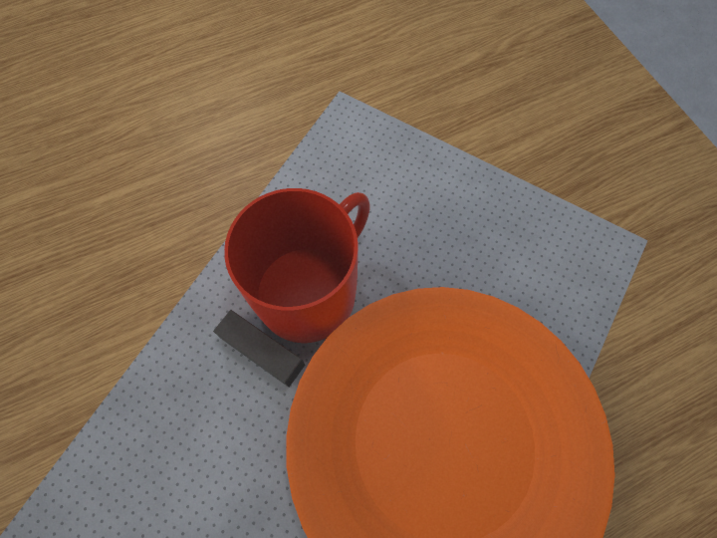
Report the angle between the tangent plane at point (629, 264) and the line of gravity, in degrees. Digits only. 90
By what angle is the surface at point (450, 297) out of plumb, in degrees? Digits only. 66
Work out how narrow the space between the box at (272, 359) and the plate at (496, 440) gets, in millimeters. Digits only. 6
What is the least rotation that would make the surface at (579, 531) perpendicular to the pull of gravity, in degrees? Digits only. 24
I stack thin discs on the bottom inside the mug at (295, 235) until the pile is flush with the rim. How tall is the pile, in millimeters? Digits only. 102
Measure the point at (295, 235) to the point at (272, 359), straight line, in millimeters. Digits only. 107
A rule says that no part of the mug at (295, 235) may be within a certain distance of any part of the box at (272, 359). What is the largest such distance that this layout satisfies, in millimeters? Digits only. 6
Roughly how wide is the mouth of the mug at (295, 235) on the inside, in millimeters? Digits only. 88
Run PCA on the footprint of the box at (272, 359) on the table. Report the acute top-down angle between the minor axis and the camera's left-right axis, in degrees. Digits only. 56
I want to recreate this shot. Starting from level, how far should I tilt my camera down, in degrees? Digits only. 69
